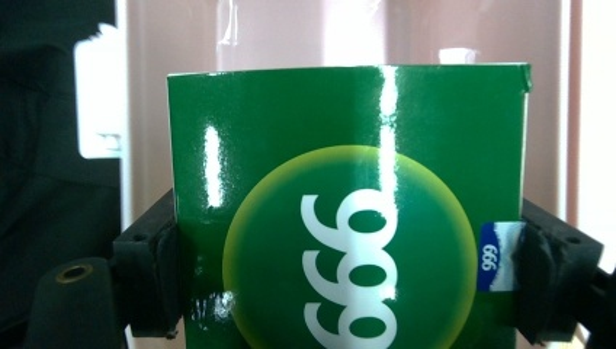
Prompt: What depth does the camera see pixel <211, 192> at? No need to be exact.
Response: About 7 cm

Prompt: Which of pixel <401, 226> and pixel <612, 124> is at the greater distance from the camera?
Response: Pixel <612, 124>

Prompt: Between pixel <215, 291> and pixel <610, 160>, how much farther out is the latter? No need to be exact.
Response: About 18 cm

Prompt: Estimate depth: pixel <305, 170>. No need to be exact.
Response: About 7 cm

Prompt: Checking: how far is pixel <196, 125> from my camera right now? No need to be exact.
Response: About 7 cm

